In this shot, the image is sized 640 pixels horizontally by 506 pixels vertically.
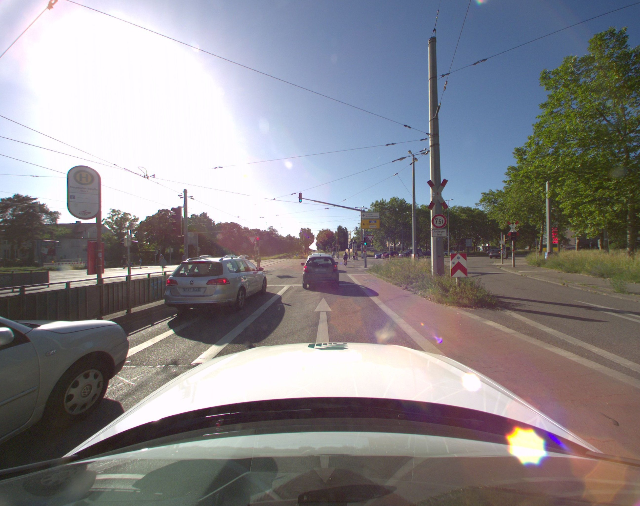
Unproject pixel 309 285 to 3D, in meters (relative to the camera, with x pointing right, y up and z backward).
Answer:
(-0.67, -1.49, -10.70)

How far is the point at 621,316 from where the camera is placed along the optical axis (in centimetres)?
571

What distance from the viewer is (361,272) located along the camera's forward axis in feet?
61.4

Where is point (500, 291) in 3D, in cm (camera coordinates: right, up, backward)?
(685, -154, -931)

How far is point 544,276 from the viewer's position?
13566 mm

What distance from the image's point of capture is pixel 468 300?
708 cm

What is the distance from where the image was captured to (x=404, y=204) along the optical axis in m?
70.3

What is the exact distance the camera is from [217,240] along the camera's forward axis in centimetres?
7300

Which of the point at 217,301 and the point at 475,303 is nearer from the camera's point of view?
the point at 217,301

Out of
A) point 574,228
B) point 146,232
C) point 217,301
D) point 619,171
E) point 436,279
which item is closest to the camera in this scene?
point 217,301

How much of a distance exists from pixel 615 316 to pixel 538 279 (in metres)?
8.54

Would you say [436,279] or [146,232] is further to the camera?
[146,232]

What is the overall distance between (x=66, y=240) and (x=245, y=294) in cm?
8075

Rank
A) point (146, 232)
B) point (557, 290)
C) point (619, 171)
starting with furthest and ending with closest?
point (146, 232) → point (619, 171) → point (557, 290)

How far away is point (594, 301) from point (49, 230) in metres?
89.7

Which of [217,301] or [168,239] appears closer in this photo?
[217,301]

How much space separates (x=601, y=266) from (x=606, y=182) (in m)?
9.31

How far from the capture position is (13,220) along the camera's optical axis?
174 feet

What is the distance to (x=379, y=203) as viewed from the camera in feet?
233

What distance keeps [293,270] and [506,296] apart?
55.7 ft

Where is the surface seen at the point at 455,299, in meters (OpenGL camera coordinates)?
(3.97, -1.43, -7.26)

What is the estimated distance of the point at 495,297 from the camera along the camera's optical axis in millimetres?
7727

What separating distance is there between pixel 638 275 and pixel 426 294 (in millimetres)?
10036
